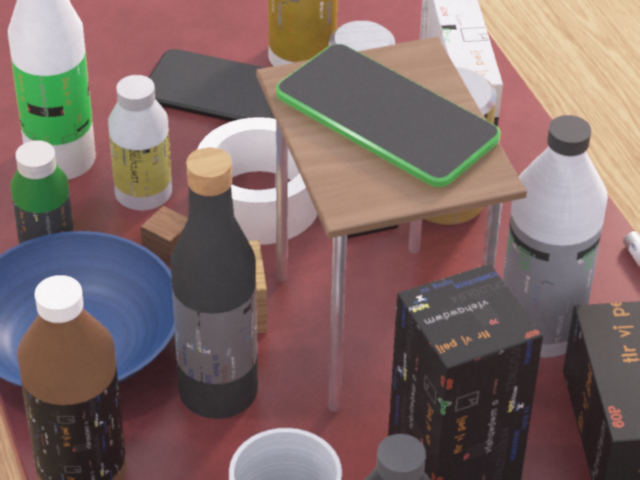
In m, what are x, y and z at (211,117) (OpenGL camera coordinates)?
(-0.096, 0.108, -1.552)

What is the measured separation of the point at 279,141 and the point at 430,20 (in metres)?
0.302

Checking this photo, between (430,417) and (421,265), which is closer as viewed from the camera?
(430,417)

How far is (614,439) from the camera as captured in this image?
3.953 ft

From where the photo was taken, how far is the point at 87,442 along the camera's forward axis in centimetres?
120.5

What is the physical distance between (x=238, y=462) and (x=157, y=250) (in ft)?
1.014

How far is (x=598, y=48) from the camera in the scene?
8.613 feet

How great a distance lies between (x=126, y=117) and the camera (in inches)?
55.48

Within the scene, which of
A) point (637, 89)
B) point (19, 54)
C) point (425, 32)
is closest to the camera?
point (19, 54)

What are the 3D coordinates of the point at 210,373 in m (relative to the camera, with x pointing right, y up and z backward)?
(-0.080, -0.097, -1.273)

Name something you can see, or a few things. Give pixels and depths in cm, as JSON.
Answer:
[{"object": "phone", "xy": [389, 114], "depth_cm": 123.3}]

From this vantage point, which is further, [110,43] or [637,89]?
[637,89]

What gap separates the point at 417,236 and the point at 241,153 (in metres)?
0.174

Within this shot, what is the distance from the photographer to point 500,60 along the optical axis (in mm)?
1618

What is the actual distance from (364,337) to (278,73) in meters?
0.228

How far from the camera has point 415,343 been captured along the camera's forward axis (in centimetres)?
113.9

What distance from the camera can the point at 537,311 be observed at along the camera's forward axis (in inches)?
52.11

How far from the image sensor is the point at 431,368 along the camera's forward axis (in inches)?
44.29
